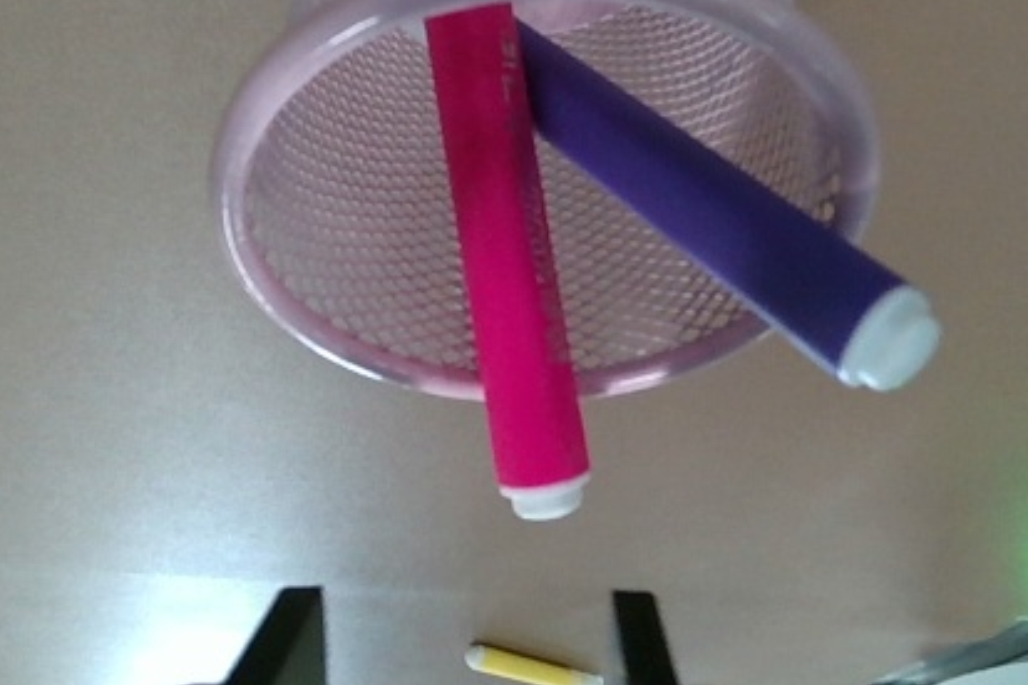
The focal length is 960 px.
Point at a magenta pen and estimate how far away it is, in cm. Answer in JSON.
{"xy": [510, 279], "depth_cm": 12.3}
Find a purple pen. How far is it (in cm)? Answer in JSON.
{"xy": [718, 204], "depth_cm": 10.3}
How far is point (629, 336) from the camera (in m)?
0.163
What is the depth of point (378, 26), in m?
0.098
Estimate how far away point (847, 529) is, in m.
0.487
